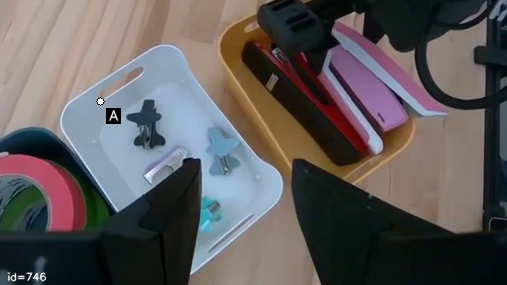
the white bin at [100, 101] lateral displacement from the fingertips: 0.139 meters to the left
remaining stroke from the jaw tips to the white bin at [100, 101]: 0.204 meters
